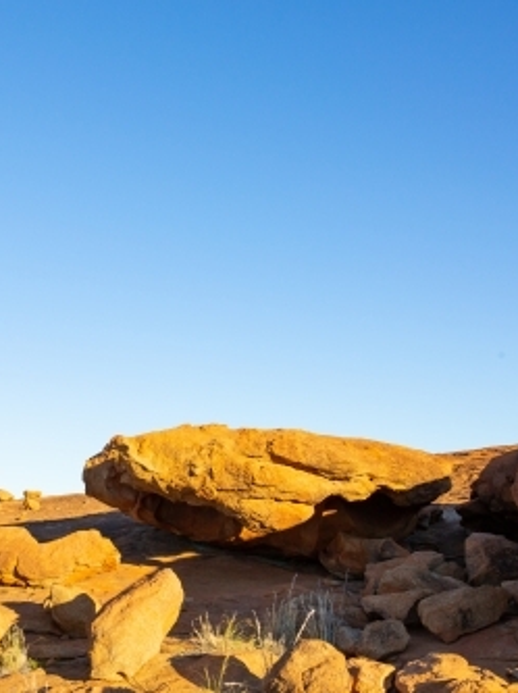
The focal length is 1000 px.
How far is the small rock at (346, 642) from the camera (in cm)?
867.2
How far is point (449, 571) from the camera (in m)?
10.578
